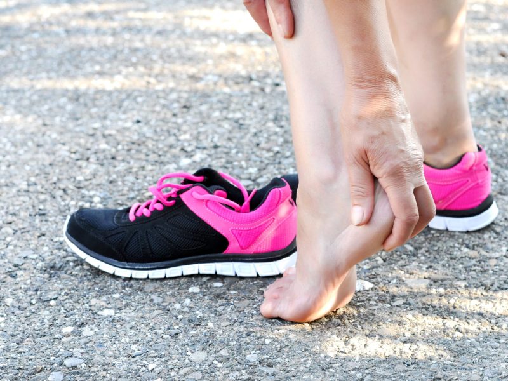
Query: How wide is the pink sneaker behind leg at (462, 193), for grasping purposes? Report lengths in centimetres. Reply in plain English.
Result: The real width of the pink sneaker behind leg at (462, 193) is roughly 9.4 cm.
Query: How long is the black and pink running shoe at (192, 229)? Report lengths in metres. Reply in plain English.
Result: The estimated length of the black and pink running shoe at (192, 229) is 0.257 m.
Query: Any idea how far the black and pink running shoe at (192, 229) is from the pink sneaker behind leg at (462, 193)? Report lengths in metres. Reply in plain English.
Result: As the crow flies, the black and pink running shoe at (192, 229) to the pink sneaker behind leg at (462, 193) is 0.326 m.
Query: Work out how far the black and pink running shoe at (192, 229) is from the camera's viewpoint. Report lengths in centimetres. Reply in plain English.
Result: From the lens, the black and pink running shoe at (192, 229) is about 108.1 cm away.
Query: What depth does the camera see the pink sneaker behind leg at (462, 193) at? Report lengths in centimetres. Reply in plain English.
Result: From the lens, the pink sneaker behind leg at (462, 193) is about 115.3 cm away.
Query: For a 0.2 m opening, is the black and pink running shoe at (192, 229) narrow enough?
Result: yep
